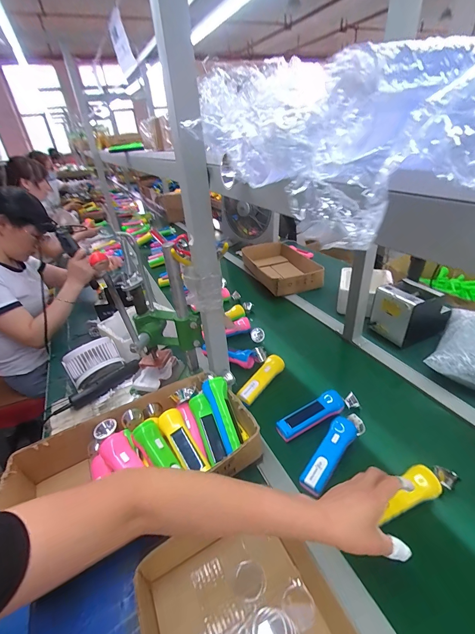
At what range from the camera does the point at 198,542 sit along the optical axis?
469 millimetres

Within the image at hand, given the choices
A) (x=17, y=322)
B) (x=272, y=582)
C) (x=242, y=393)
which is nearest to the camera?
(x=272, y=582)

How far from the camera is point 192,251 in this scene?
0.588m

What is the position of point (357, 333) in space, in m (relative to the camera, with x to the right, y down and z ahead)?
(0.357, 0.049, 0.871)

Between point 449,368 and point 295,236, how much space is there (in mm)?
1296

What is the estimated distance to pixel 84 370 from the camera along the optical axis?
0.781m

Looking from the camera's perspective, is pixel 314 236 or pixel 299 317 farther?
pixel 314 236

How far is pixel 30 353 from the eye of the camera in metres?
1.050

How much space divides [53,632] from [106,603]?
72 millimetres

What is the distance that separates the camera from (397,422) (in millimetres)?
755

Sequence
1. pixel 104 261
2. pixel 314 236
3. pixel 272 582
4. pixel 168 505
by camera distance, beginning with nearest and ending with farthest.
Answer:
pixel 168 505 < pixel 272 582 < pixel 104 261 < pixel 314 236

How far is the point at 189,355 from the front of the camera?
703 mm

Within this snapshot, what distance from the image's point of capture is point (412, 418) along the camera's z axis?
2.426 ft

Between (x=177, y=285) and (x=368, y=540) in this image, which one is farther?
(x=177, y=285)

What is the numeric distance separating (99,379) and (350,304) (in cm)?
73.3

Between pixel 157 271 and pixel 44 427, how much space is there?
0.966 m

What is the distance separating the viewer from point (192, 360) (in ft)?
2.320

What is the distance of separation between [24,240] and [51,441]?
2.494 feet

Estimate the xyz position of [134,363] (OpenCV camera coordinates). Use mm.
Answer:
(-297, 135, 846)

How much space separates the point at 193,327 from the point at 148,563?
1.358 ft

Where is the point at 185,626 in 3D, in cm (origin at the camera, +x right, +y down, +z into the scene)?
(-7.0, 41.6, 39.5)

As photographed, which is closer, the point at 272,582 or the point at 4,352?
the point at 272,582

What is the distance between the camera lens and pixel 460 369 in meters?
0.676
